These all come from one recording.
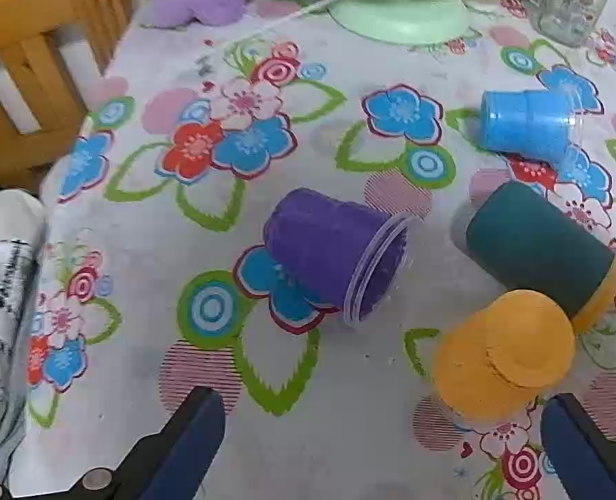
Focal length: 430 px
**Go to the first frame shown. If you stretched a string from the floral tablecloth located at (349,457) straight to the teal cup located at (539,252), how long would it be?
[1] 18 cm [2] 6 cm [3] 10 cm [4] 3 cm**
[1] 18 cm

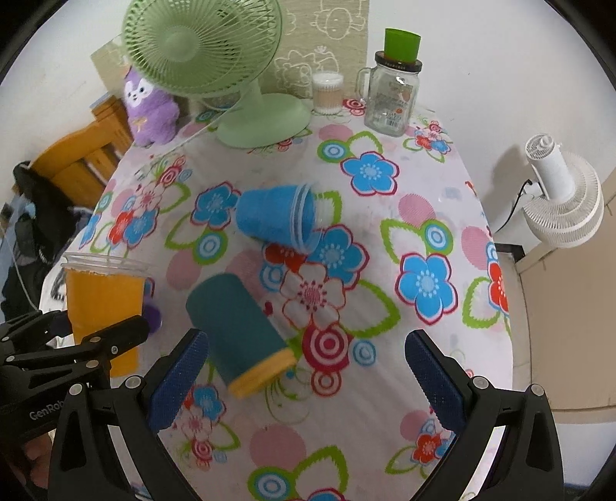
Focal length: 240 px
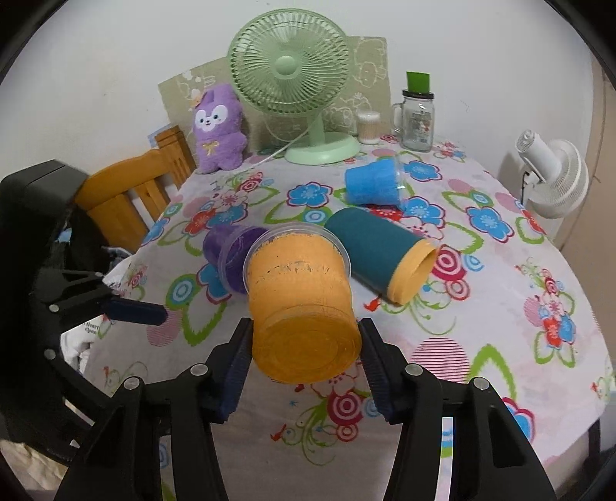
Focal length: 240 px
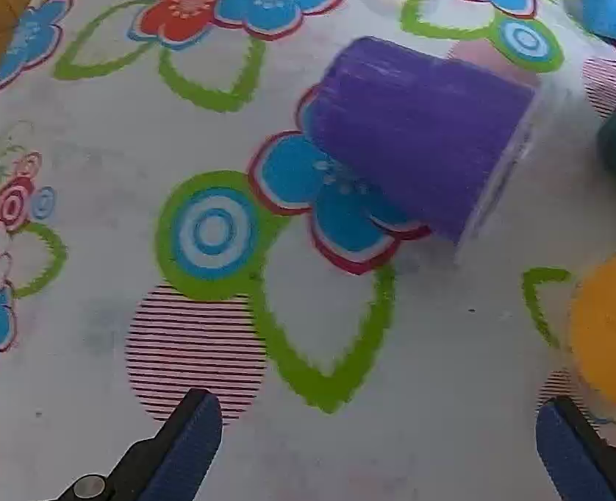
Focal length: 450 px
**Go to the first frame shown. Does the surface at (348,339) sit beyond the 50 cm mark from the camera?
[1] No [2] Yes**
[1] No

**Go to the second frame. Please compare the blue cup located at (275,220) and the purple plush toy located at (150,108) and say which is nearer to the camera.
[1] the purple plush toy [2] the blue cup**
[2] the blue cup

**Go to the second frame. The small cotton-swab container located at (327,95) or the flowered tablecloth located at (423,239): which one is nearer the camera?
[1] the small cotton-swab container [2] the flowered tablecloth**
[2] the flowered tablecloth

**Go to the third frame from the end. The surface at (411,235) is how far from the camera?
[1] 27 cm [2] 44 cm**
[1] 27 cm

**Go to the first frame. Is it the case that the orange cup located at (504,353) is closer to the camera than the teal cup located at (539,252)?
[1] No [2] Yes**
[2] Yes

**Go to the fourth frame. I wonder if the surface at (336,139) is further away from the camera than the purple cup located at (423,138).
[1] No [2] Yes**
[2] Yes

